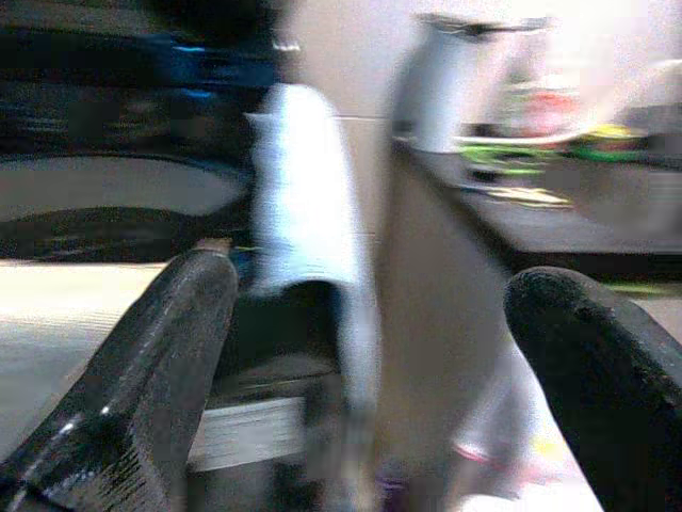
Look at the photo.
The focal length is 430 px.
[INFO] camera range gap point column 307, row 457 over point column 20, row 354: 8.4 centimetres
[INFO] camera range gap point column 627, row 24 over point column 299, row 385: 64.1 centimetres
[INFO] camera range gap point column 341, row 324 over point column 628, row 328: 18.3 centimetres
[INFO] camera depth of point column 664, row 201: 79.9 centimetres
